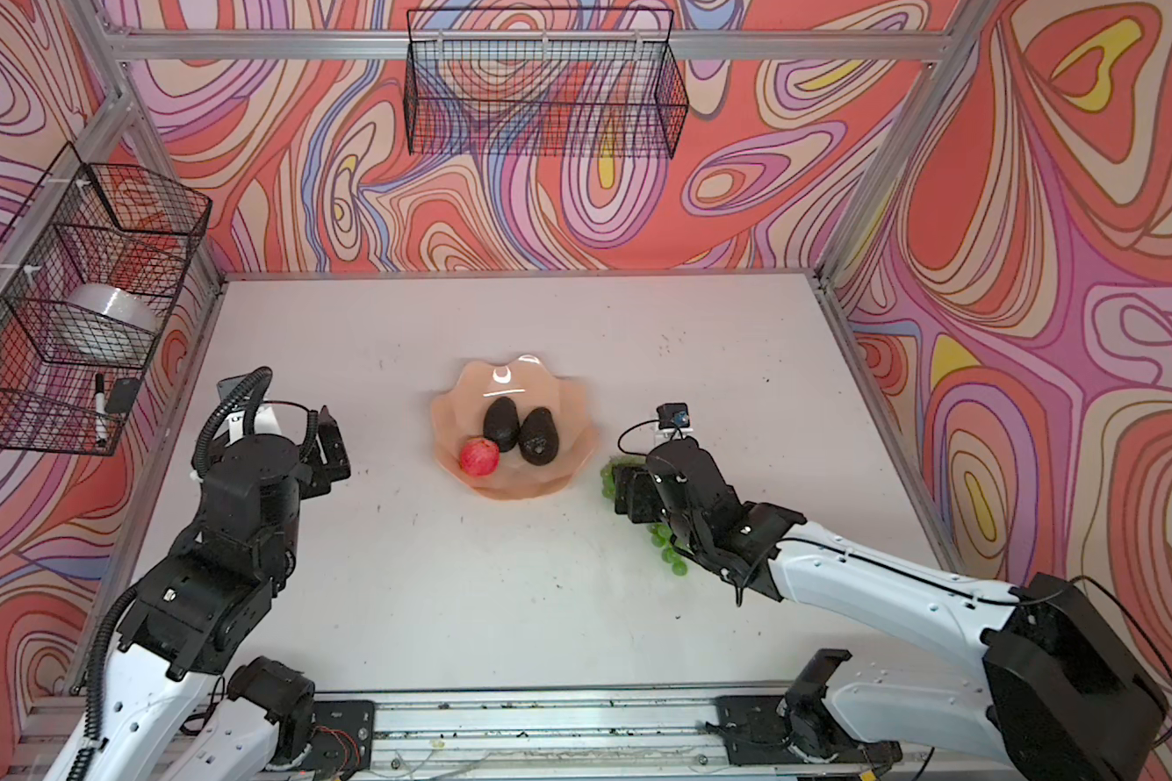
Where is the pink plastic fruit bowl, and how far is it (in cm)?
(519, 427), 97.5 cm
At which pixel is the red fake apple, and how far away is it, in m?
(478, 456), 0.917 m
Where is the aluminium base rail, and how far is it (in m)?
(639, 744), 0.750 m
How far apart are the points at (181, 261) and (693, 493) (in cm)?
66.1
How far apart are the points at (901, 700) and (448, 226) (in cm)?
94.1
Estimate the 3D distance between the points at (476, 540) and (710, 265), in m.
0.733
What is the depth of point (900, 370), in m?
1.070
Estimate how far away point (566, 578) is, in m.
0.869
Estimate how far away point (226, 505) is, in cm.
48.7
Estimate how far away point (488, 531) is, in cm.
90.7
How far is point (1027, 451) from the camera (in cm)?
80.5
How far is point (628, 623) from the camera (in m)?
0.836
